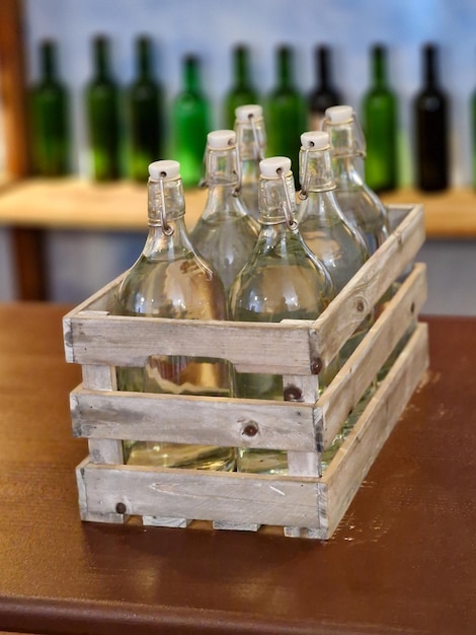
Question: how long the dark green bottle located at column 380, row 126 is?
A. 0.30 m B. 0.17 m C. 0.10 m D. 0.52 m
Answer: A. 0.30 m

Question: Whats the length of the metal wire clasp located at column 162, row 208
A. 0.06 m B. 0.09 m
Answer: A. 0.06 m

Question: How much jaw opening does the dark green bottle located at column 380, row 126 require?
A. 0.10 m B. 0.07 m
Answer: B. 0.07 m

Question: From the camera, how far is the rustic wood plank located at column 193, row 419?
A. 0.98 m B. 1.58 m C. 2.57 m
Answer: B. 1.58 m

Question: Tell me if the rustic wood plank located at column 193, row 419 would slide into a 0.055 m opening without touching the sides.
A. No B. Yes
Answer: B. Yes

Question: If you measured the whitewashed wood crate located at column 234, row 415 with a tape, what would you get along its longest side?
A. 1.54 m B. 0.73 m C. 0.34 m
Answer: C. 0.34 m

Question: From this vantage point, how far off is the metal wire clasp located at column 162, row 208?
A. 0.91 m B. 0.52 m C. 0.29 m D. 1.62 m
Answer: D. 1.62 m

